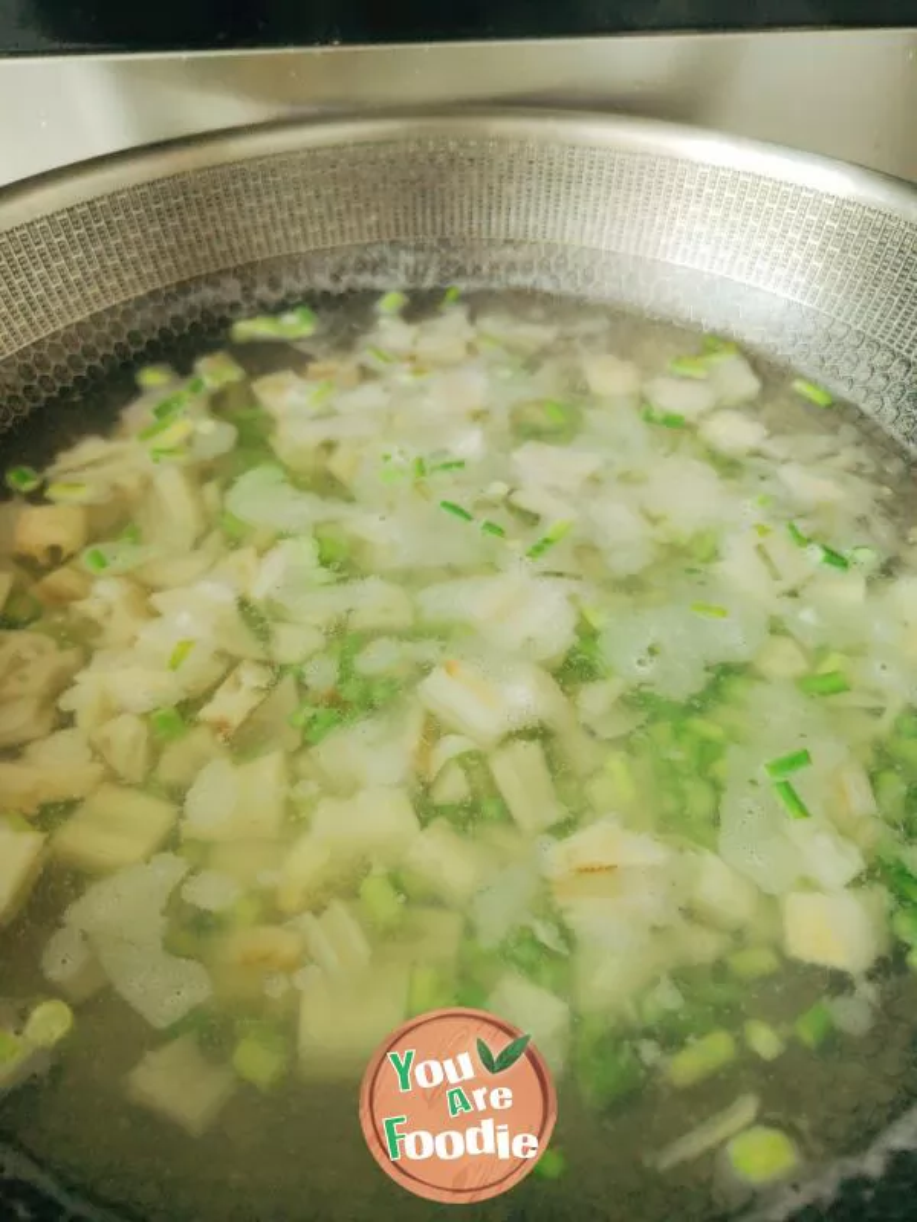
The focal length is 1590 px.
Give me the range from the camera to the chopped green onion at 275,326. About 39.3 cm.
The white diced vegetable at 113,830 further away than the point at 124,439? No
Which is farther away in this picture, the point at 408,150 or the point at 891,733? My answer is the point at 408,150.
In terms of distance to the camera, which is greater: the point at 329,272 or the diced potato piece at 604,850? Looks like the point at 329,272.
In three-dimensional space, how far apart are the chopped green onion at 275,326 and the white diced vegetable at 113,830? Around 15.0 cm.
